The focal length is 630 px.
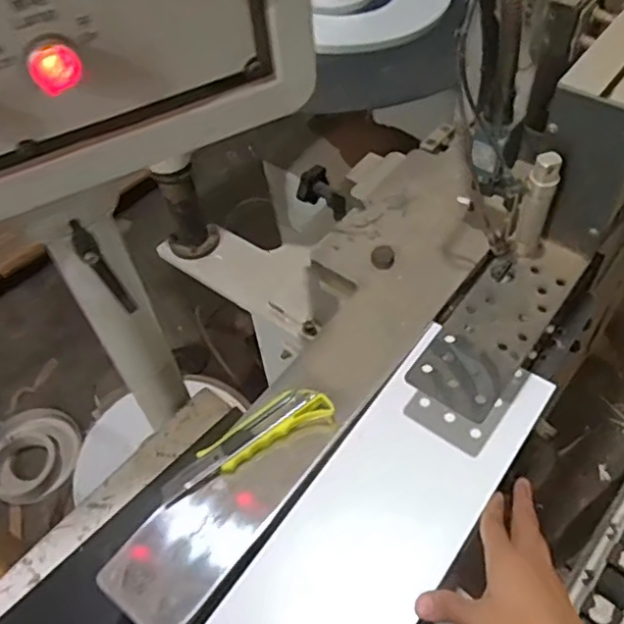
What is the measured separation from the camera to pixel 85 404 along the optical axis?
1728mm

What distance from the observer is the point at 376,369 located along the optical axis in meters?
0.65

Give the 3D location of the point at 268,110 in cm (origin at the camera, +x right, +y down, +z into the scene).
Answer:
(-3.3, -15.2, 47.2)

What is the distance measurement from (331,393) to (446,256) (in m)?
0.22

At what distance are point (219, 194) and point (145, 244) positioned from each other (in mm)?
455

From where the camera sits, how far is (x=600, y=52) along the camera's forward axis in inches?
22.01

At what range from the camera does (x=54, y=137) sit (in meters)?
0.41

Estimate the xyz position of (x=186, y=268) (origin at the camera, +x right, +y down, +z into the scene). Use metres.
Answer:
(-0.235, -0.082, 1.177)

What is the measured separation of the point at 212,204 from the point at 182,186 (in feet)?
3.50

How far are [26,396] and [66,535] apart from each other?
3.813 feet

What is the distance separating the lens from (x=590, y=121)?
54.5cm

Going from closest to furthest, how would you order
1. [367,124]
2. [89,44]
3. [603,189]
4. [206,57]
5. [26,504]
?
[89,44], [206,57], [603,189], [367,124], [26,504]

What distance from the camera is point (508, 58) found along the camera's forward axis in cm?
57.3

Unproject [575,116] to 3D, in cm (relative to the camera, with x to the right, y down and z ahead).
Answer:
(23.2, -17.2, 55.0)

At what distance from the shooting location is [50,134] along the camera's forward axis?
0.41m

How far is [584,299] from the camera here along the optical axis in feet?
2.29

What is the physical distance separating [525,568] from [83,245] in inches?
16.47

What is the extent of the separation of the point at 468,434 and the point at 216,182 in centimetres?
167.4

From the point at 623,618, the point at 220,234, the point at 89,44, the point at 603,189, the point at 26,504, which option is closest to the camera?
the point at 89,44

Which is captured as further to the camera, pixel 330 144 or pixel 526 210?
pixel 330 144

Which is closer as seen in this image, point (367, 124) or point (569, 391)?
point (367, 124)

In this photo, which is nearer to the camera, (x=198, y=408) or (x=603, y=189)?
(x=603, y=189)

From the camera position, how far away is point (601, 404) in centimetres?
156.8
